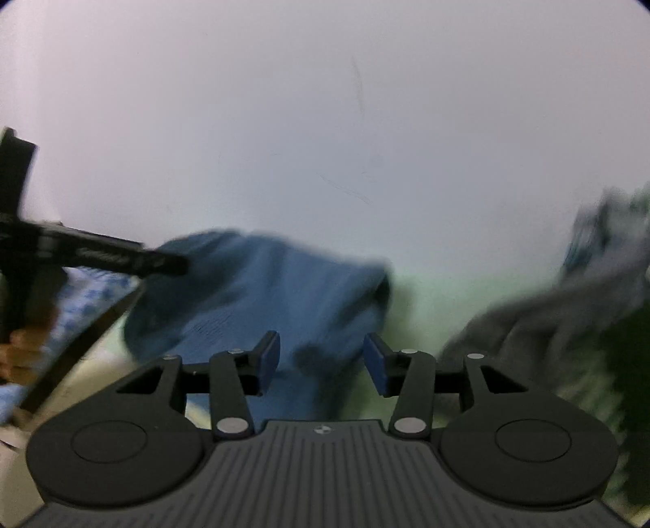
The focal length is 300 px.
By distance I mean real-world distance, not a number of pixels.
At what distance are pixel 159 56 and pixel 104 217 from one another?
16.02 inches

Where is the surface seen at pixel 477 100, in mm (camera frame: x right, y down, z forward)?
(144, -157, 232)

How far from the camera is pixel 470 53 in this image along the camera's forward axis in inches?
8.10

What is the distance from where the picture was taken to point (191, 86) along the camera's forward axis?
1.028 feet

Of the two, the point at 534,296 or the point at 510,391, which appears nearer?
the point at 510,391

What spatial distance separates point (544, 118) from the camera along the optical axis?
0.211 meters

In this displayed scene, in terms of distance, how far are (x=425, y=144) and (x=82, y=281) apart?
58.7cm

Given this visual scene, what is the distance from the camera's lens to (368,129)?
29.0cm

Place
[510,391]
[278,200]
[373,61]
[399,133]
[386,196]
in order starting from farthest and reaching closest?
[278,200] → [386,196] → [399,133] → [373,61] → [510,391]

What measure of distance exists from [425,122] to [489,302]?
7.87 inches

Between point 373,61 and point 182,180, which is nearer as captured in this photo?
point 373,61

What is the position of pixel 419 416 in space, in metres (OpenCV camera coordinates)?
(0.021, 0.034, 0.060)

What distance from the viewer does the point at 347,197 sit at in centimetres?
34.5

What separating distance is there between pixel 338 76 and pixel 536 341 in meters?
0.319

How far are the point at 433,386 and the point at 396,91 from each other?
27.6cm

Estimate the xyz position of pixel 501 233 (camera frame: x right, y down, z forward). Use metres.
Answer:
(0.199, -0.036, 0.302)

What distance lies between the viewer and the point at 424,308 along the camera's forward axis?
0.302 meters

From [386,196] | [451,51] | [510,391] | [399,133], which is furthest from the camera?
[386,196]

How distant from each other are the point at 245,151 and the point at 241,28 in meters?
0.158

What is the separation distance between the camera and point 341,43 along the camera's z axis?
0.241 m

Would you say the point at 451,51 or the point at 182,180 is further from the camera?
the point at 182,180

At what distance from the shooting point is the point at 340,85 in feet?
0.882

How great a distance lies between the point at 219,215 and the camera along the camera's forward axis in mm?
425
